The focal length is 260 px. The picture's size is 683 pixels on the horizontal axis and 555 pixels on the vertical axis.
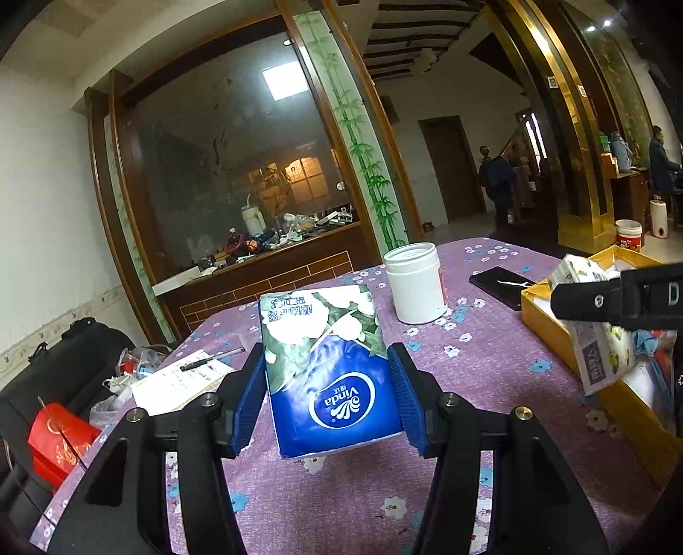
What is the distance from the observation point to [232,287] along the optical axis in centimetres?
126.0

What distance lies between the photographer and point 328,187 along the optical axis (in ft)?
4.29

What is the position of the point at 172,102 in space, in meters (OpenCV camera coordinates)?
(-0.973, -1.109, 1.151)

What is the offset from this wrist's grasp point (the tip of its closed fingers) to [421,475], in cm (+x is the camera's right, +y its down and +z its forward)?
(7.2, 11.5, 2.0)

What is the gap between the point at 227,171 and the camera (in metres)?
1.29

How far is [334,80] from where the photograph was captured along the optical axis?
1.15 metres

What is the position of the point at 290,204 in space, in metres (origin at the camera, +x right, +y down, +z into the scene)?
(-0.197, -0.398, 1.347)

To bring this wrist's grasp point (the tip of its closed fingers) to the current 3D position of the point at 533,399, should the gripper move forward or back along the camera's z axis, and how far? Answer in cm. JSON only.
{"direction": "forward", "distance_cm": 3.4}

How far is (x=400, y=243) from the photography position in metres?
1.41

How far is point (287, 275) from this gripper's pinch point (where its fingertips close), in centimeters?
113.5

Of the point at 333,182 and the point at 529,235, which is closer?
the point at 333,182

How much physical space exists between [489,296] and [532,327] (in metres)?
0.13

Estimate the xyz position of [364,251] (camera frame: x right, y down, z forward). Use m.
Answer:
(0.177, -0.135, 1.265)

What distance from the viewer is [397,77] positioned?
3.45 meters

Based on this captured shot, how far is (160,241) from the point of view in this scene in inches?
54.65

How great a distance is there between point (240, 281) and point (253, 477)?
1.14m

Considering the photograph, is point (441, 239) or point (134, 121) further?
point (441, 239)

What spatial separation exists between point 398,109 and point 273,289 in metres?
4.42

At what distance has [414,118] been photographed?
3.99m

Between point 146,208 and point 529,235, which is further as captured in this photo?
point 529,235

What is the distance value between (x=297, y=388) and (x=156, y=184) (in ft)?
5.63

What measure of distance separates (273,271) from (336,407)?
46.41 inches

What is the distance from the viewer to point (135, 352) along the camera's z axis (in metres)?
0.95

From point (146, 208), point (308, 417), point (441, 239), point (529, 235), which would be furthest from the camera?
point (441, 239)

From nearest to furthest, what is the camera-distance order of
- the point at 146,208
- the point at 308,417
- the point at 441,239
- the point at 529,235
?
1. the point at 308,417
2. the point at 146,208
3. the point at 529,235
4. the point at 441,239

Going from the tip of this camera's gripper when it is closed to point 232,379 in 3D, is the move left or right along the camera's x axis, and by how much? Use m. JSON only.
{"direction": "left", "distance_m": 0.034}

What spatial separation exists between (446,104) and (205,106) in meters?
4.57
